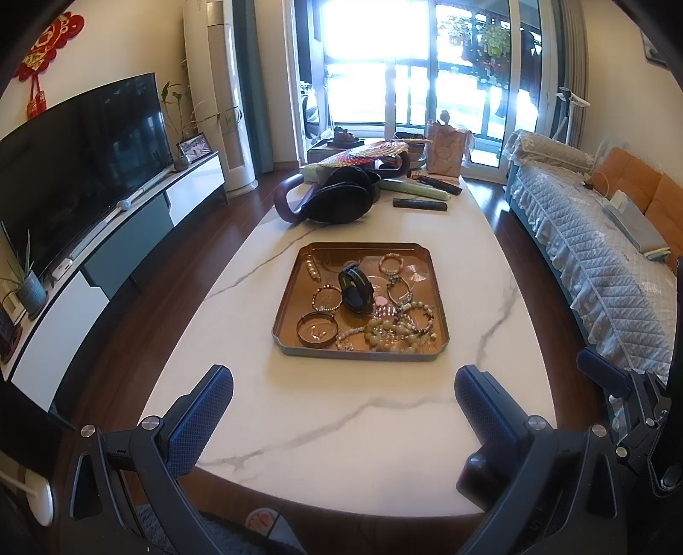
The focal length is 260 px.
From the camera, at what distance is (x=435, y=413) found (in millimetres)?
285

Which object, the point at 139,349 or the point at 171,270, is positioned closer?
the point at 139,349

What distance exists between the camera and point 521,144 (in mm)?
1142

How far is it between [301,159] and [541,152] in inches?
77.37

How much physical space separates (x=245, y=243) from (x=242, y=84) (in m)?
1.801

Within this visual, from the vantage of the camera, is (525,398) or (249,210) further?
(249,210)

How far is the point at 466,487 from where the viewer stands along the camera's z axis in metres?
0.073

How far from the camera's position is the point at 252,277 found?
483 millimetres

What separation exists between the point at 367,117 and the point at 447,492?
385.0 cm

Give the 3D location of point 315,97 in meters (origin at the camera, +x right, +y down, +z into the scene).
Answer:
(-0.312, -2.203, 2.418)

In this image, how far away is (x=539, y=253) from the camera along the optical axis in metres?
1.158

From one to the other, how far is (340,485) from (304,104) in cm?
277.7

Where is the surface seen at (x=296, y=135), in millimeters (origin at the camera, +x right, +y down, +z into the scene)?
(-404, -1327, 1962)

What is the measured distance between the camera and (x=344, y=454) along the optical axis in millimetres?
257

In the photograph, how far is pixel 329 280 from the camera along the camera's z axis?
465mm

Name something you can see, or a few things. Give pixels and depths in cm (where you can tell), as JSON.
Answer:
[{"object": "copper-coloured tray", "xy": [295, 278], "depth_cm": 47.0}, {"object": "black watch", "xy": [357, 287], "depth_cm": 38.1}, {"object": "white marble table", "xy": [342, 427], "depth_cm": 28.1}, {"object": "remote", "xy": [421, 205], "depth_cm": 65.6}, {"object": "quilted sofa", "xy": [598, 265]}, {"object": "woven fan", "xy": [367, 152], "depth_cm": 64.0}]

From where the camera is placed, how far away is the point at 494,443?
7.0cm

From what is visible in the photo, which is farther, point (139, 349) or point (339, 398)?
point (139, 349)
